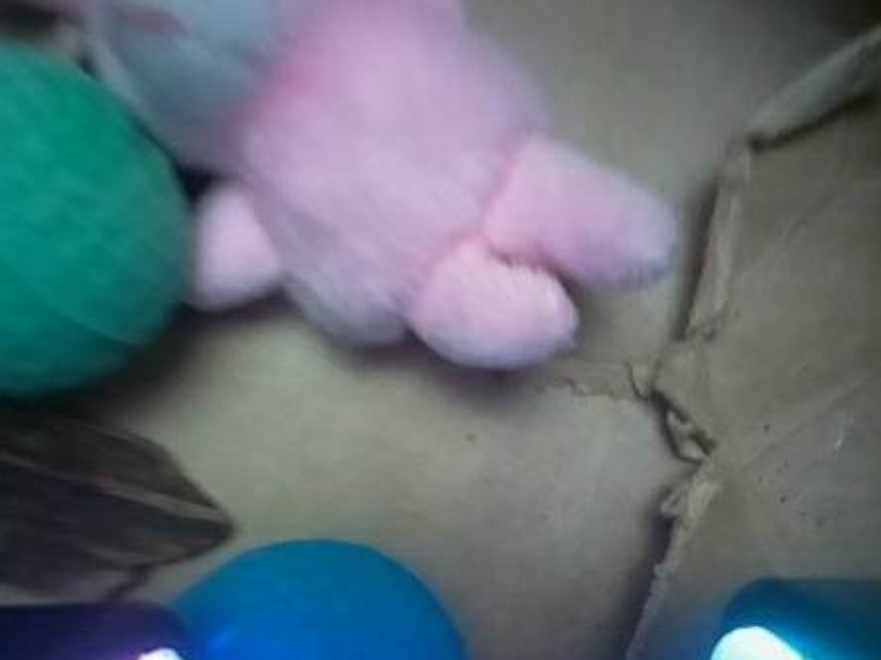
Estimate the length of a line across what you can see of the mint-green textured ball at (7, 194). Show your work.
Physical span ≈ 3.7 cm
Opposite edges: (7, 46), (7, 395)
Span in pixels = 395 - 46 = 349 px
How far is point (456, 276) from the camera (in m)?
0.075
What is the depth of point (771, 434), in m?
0.099
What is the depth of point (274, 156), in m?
0.073
